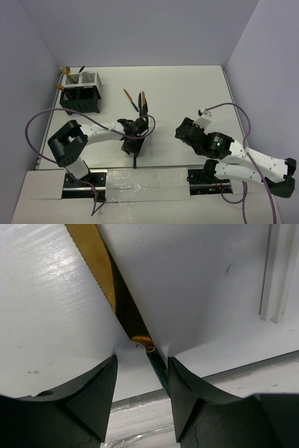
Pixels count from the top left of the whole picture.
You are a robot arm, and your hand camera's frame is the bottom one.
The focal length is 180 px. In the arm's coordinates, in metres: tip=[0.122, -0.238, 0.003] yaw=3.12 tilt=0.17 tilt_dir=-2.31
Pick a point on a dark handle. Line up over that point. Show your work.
Dark handle: at (159, 369)
Spot straight below the gripper: (141, 357)
Offset right in the picture ≈ 0.014 m
Offset up in the picture ≈ -0.012 m
Picture right, in the arm's axes = (cos(yaw), sin(yaw)) = (cos(3.12), sin(3.12)) = (-1.000, 0.022)
Picture up, in the arm's axes = (-sin(yaw), cos(yaw)) = (-0.022, -1.000)
Move = offset right × picture right + offset up × picture up = 0.014 × (-1.000, 0.022) + (-0.012) × (-0.022, -1.000) = (-0.014, 0.012) m
Goal = tip + move = (0.122, -0.238) + (-0.014, 0.012) = (0.108, -0.226) m
Length of the move = √((-0.014)² + 0.012²) = 0.018 m
Lined up to begin with (within 0.02 m)? 0.018 < 0.02, so yes
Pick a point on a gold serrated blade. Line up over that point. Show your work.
Gold serrated blade: at (100, 270)
Spot straight below the gripper: (141, 357)
Offset right in the picture ≈ -0.020 m
Offset up in the picture ≈ 0.076 m
Picture right, in the arm's axes = (cos(yaw), sin(yaw)) = (cos(3.12), sin(3.12)) = (-1.000, 0.022)
Picture up, in the arm's axes = (-sin(yaw), cos(yaw)) = (-0.022, -1.000)
Move = offset right × picture right + offset up × picture up = -0.020 × (-1.000, 0.022) + 0.076 × (-0.022, -1.000) = (0.018, -0.076) m
Goal = tip + move = (0.122, -0.238) + (0.018, -0.076) = (0.140, -0.314) m
Length of the move = √(0.018² + (-0.076)²) = 0.078 m
Lined up to begin with (within 0.02 m)? 0.078 ≥ 0.02, so no
